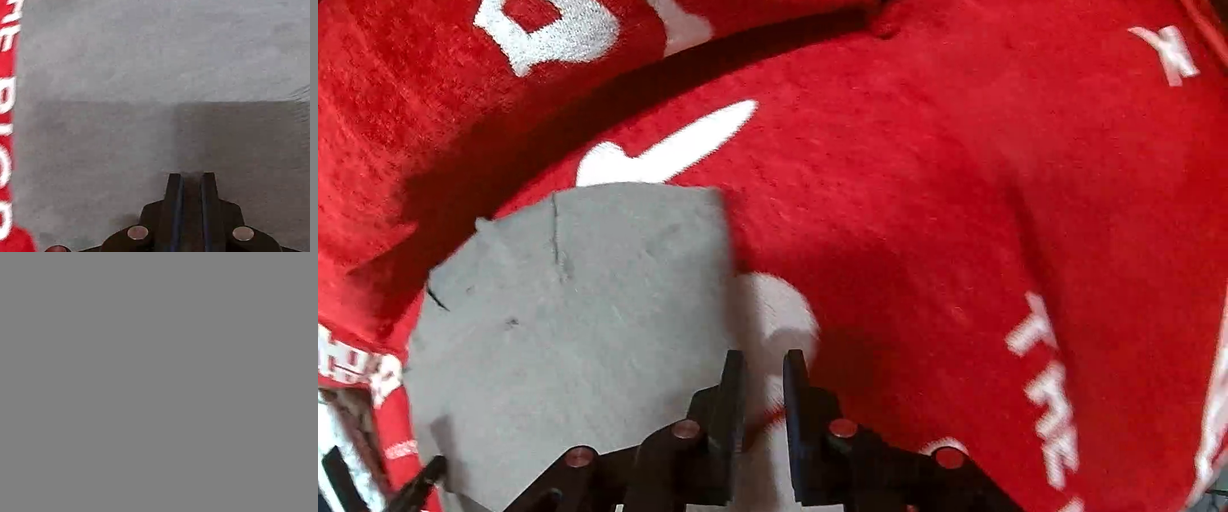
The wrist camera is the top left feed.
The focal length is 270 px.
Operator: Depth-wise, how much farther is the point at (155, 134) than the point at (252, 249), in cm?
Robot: 7.1 centimeters
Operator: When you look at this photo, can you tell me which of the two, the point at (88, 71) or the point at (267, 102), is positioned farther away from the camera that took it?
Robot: the point at (88, 71)
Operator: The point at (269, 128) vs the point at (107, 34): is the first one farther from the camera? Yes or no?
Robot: no
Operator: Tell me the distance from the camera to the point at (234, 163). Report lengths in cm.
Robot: 12.8 centimeters
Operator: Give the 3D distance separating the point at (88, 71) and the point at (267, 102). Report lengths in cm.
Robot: 10.9 centimeters
